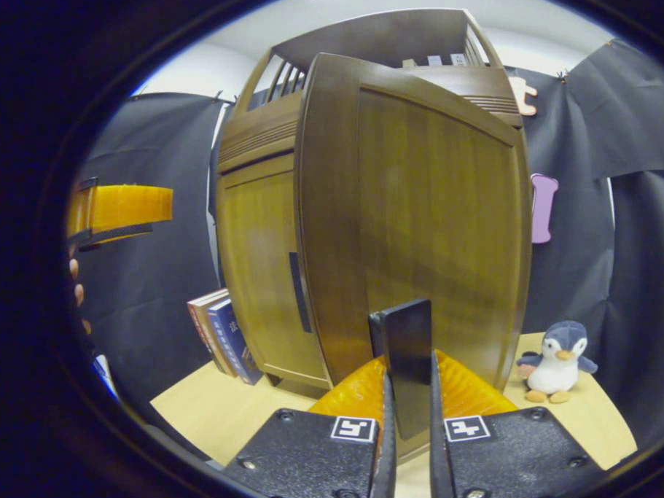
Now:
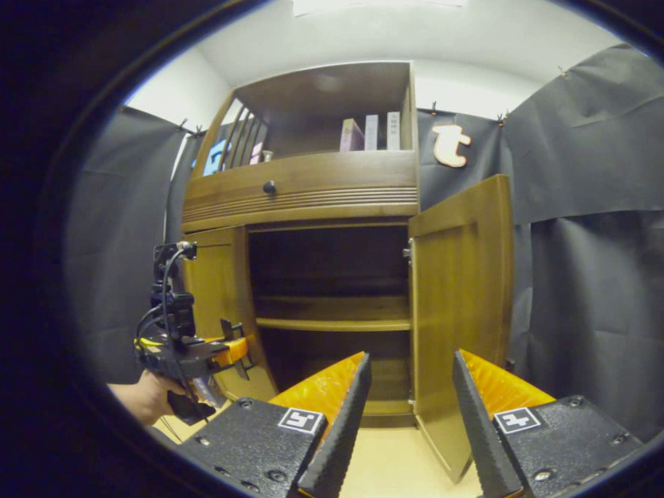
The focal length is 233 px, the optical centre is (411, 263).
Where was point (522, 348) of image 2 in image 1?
[598, 319]
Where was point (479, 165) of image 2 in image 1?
[551, 116]
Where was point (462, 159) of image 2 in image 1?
[532, 108]
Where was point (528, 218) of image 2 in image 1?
[608, 171]
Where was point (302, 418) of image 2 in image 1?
on the gripper
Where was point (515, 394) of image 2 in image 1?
on the gripper
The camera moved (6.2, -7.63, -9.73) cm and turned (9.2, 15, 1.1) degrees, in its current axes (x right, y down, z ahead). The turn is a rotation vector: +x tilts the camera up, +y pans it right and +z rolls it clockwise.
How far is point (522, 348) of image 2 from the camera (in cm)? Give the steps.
In image 1: (598, 319)
Lens distortion: too large to triangulate
Estimated depth ≈ 97.4 cm
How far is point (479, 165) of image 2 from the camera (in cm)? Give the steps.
In image 1: (551, 116)
Lens distortion: too large to triangulate
Estimated depth ≈ 112.7 cm
